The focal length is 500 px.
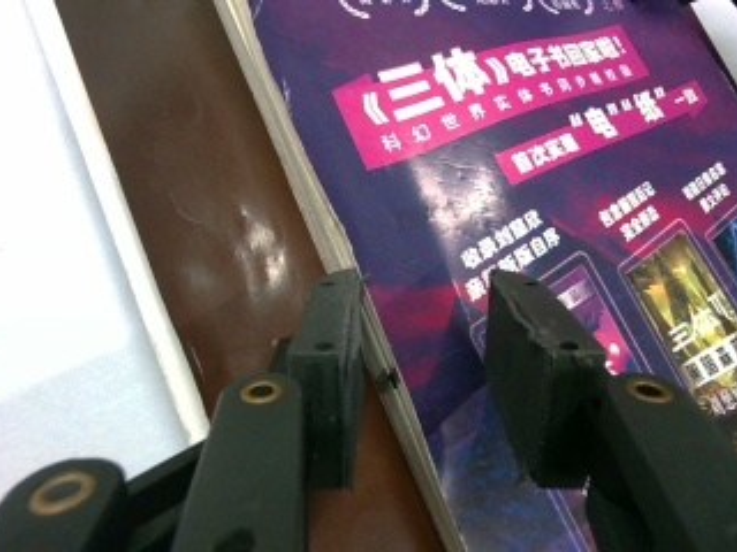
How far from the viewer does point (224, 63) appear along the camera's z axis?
0.129 meters

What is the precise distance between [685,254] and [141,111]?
158mm

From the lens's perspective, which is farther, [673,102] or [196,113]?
[673,102]

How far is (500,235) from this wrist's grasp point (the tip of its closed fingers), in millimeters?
26

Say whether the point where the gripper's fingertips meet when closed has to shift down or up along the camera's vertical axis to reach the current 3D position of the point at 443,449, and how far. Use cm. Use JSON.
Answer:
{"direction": "down", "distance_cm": 2.7}

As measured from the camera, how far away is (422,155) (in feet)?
0.388

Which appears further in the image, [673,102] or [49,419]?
[673,102]

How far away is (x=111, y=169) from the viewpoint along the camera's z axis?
11.4 centimetres

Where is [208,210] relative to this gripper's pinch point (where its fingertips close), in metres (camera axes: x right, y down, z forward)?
(-0.051, -0.023, 0.006)

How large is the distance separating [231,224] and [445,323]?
0.184 feet

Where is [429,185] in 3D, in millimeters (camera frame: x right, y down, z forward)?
(14, -21, 116)

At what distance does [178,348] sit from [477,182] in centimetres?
7.9

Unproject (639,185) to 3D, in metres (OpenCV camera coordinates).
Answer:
(0.085, -0.028, 0.153)

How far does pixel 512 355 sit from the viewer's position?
0.084 metres

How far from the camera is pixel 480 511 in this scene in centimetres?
9.5

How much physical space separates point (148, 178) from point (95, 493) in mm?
82

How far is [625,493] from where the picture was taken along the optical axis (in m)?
0.059

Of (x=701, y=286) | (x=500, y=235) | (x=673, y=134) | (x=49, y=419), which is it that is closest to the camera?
(x=49, y=419)

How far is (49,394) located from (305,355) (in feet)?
0.196

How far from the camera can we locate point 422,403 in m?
0.099

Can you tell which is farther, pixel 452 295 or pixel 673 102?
pixel 673 102

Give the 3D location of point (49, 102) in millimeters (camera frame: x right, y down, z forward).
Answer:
(-74, -40, 117)

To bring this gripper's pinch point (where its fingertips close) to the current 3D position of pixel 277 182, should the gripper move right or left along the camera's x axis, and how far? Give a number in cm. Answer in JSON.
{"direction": "left", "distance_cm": 3.5}

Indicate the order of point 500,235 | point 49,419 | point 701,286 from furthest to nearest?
point 701,286 > point 500,235 > point 49,419

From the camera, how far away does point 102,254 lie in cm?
10.9

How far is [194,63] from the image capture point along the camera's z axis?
0.133 meters

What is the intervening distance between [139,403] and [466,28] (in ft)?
0.454
